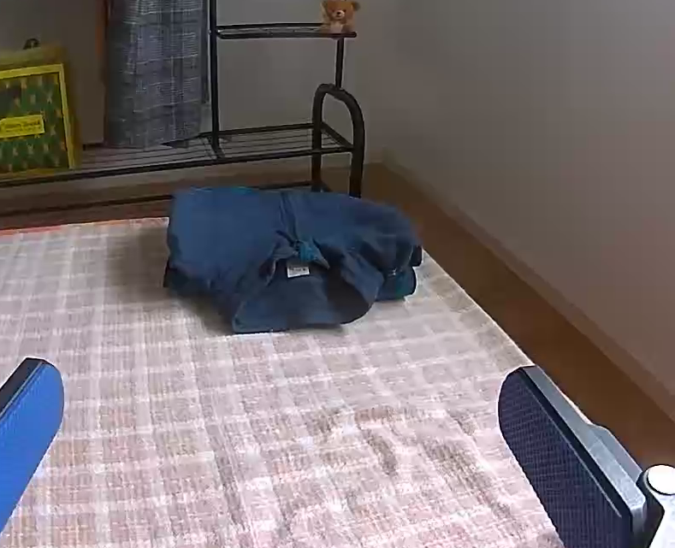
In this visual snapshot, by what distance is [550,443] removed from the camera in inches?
3.47

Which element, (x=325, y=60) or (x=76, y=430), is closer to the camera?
(x=76, y=430)

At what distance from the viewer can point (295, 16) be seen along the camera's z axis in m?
1.48

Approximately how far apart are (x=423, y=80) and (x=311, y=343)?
3.999 ft

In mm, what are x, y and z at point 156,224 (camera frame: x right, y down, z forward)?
(-266, -70, 745)

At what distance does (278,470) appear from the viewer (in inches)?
16.29

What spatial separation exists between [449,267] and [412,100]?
612 millimetres

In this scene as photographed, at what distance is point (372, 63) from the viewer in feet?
5.54

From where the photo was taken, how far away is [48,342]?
50.1 cm

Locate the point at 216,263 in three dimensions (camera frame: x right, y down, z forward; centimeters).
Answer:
(-13.4, -1.0, 57.9)

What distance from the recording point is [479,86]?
51.44 inches

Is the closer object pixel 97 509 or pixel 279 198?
pixel 97 509

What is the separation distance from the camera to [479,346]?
59.3 centimetres

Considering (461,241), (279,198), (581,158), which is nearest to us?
(279,198)

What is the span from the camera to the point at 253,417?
46.0cm

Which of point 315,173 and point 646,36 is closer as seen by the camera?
point 646,36

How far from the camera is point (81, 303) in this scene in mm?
563

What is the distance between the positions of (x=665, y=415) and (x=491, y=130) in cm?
82.2

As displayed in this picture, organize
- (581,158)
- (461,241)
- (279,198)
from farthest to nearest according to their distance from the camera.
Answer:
(461,241)
(581,158)
(279,198)

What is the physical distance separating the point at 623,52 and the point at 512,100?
362mm

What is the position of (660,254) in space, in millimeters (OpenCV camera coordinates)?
(628, -19, 886)

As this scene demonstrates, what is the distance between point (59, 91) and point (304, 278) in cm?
78.8

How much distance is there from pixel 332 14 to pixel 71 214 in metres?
0.88
